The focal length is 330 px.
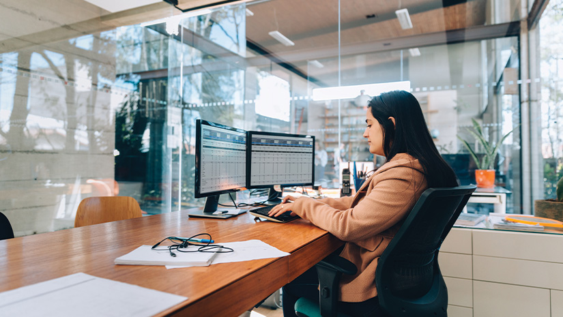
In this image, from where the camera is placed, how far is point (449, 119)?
15.7 ft

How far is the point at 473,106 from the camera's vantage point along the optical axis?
15.2ft

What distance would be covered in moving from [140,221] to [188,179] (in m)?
3.36

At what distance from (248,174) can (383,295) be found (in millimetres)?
1059

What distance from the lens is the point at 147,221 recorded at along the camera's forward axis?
1.54 m

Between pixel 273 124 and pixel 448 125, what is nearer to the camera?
pixel 448 125

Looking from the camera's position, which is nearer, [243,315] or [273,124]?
[243,315]

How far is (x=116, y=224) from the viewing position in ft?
4.70

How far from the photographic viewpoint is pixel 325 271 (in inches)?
45.5

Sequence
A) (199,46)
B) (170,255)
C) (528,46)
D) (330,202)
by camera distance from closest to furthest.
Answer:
(170,255)
(330,202)
(528,46)
(199,46)

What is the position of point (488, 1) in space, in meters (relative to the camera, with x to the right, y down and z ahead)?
(2.82, -2.14, 4.57)

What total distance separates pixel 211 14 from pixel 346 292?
508cm

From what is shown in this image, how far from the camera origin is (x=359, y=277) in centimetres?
116

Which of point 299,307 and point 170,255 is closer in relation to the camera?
point 170,255

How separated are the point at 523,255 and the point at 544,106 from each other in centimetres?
300

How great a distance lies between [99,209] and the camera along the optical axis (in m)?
1.82

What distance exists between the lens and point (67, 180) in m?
3.03

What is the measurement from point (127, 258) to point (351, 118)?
477 centimetres

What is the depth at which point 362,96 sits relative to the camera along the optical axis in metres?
5.14

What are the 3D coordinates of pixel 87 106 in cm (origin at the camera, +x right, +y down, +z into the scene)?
(-187, -51, 322)

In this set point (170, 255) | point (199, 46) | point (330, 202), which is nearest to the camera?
point (170, 255)

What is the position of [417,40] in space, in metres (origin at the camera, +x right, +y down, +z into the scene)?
(2.04, -1.76, 4.99)

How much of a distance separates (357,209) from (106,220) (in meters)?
1.40
